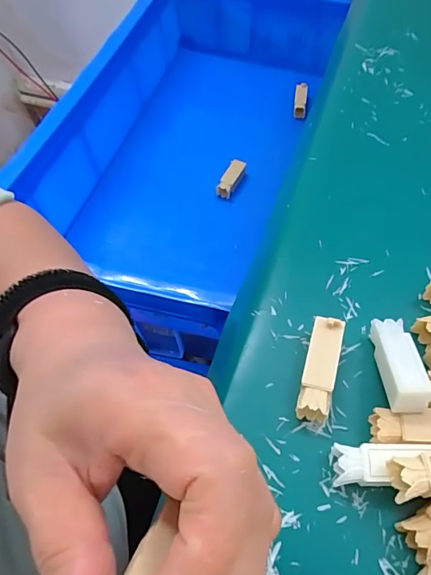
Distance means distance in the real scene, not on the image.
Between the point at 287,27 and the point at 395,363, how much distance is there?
0.72 m

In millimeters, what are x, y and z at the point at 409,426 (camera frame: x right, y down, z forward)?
(109, 78, 229)

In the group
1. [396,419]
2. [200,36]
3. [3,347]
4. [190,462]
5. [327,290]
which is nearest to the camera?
[190,462]

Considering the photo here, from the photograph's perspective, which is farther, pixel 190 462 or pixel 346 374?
pixel 346 374

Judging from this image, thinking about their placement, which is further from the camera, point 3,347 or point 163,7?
point 163,7

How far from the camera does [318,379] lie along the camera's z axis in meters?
0.25

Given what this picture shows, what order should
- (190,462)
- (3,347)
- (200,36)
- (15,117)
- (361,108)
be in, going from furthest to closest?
(15,117)
(200,36)
(361,108)
(3,347)
(190,462)

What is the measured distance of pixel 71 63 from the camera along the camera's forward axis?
4.297 feet

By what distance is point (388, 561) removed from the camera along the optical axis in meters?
0.21

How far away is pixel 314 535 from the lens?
0.737 feet

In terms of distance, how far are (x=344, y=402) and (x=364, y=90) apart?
320 mm

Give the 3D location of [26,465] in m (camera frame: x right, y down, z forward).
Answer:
(-0.055, 0.054, 0.140)

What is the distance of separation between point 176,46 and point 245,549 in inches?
35.00

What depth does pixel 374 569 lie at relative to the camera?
0.21 meters

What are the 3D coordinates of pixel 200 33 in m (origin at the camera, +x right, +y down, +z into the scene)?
(-0.018, -0.469, 0.837)

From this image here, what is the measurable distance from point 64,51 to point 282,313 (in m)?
1.27

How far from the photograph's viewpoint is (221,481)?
102 millimetres

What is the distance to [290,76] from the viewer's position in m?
0.78

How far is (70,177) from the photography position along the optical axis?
0.60 metres

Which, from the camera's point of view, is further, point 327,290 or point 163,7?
point 163,7

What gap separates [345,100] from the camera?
0.41 m

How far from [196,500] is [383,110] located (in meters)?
0.41

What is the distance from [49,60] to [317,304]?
133.1 cm
